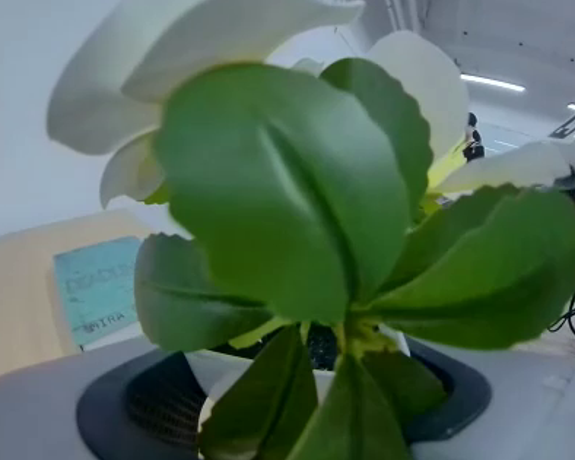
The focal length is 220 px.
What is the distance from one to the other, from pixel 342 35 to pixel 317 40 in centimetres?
50.7

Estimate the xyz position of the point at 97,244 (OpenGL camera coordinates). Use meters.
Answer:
(-0.359, -0.030, -0.341)

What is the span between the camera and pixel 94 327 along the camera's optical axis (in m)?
0.188

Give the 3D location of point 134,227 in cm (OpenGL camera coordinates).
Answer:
(-41.0, 0.6, -52.6)

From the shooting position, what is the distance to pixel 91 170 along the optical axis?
53.6 cm

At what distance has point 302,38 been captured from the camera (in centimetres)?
112.8

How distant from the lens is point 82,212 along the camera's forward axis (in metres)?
0.540

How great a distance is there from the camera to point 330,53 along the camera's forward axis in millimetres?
1461

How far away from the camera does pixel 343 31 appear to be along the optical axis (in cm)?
150.9

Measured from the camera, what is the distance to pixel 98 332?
0.613 feet

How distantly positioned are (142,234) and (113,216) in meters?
0.185

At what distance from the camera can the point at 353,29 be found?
1.653 meters

